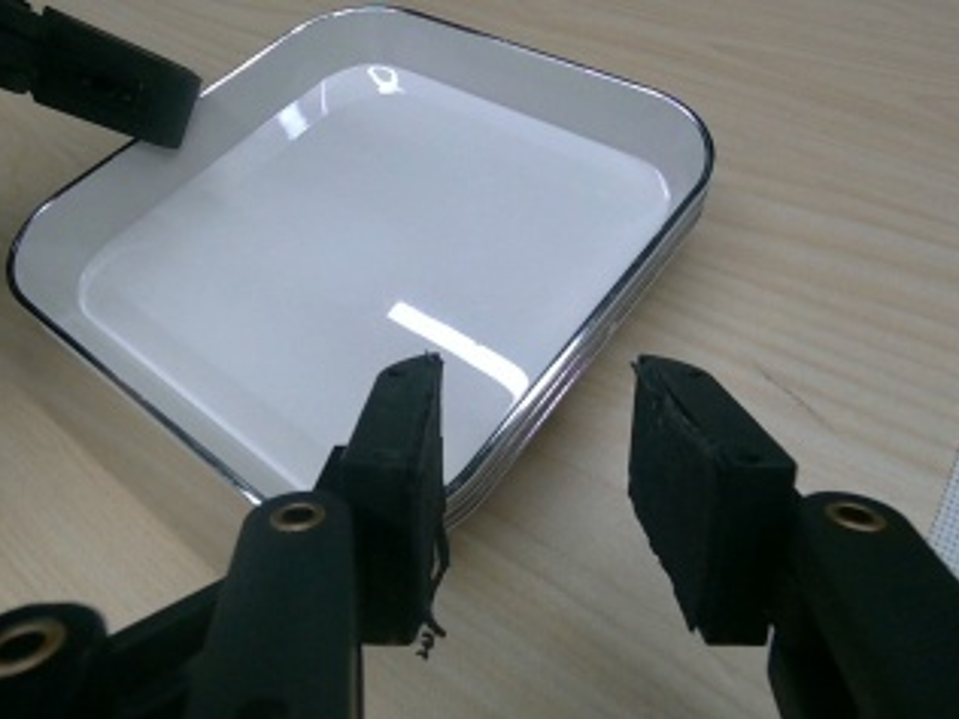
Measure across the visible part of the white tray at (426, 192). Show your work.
Real span ≈ 15.4 cm
Edges: (189, 444), (503, 42)
Apparent span = √((503 - 189)² + (444 - 42)²) = 510 px
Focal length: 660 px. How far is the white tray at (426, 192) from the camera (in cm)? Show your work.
Depth = focal length × real span / apparent span = 660 × 15.4 / 510 = 19.9 cm
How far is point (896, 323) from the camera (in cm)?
17.5
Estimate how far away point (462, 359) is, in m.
0.178
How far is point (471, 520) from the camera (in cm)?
15.6
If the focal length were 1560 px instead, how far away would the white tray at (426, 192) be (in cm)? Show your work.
Depth = focal length × real span / apparent span = 1560 × 15.4 / 510 = 47.1 cm
